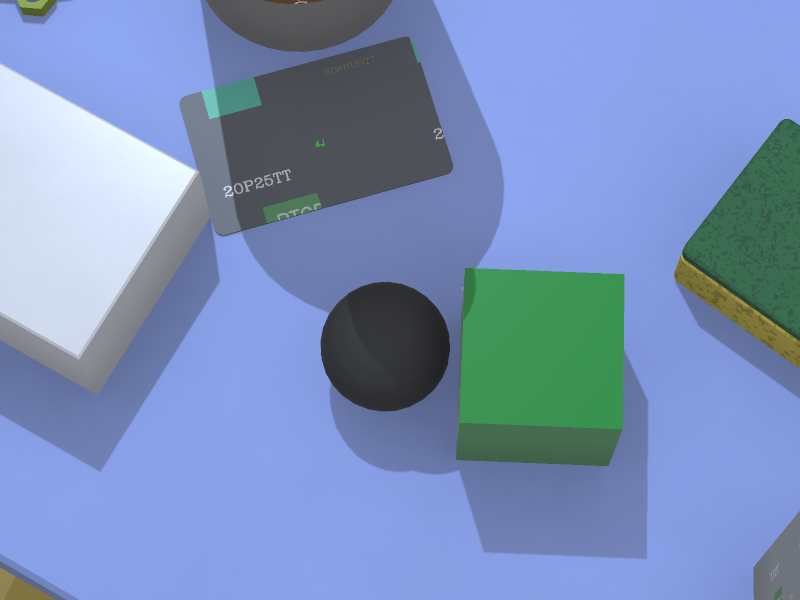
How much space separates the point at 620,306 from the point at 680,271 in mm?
51

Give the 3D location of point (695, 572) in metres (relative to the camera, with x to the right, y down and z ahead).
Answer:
(0.097, 0.090, 0.731)

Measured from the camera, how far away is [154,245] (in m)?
0.721

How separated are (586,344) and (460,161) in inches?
4.07

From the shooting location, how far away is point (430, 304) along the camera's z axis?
72.6 cm

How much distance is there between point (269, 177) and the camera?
30.39 inches

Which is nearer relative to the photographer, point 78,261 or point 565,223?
point 78,261

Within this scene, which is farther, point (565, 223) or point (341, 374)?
point (565, 223)

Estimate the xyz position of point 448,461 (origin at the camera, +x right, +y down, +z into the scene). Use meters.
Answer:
(0.016, 0.054, 0.742)

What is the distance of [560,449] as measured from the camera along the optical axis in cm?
72.2

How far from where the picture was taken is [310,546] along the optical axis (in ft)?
2.408

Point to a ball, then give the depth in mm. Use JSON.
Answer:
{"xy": [385, 346], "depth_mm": 710}

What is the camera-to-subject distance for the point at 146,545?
73.4 cm

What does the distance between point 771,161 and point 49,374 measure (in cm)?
25.3

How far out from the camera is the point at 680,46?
2.582 ft

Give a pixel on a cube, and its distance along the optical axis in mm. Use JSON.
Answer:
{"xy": [540, 367], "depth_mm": 699}

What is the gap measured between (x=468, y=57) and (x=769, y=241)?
0.130 m

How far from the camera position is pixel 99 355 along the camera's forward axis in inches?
28.59
